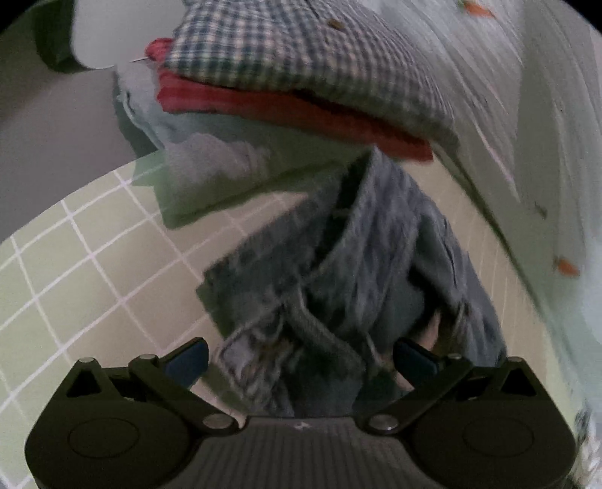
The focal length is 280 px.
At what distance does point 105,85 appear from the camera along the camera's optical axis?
19.0 cm

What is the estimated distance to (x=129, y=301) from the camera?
14.9cm

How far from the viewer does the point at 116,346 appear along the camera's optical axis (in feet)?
0.439

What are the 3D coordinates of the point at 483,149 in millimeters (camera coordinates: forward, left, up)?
(342, -281, 180)

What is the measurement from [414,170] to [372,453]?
16.79 inches

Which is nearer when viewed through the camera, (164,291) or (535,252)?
(164,291)

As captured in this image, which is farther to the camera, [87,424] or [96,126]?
[96,126]

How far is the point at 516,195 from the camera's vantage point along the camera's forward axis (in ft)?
1.110

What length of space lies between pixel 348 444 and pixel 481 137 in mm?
453

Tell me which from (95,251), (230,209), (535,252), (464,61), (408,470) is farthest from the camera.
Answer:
(535,252)

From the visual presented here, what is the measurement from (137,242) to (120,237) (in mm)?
13

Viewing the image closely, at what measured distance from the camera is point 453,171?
407 mm

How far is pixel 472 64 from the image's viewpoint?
10.69 inches

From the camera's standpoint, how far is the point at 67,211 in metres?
0.147

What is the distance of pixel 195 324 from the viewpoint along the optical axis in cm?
16.3

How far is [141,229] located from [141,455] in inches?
6.49

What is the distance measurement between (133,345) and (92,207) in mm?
105

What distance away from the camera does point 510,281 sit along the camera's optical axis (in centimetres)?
42.3

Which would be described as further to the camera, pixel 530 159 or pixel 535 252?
pixel 535 252

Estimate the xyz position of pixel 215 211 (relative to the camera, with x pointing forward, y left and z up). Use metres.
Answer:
(0.201, 0.065, 0.041)

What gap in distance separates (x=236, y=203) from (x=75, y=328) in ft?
0.491

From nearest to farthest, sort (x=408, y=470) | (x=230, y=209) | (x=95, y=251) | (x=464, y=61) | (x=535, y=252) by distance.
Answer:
1. (x=408, y=470)
2. (x=95, y=251)
3. (x=230, y=209)
4. (x=464, y=61)
5. (x=535, y=252)

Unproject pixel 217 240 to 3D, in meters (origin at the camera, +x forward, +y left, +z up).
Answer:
(0.193, 0.061, 0.018)
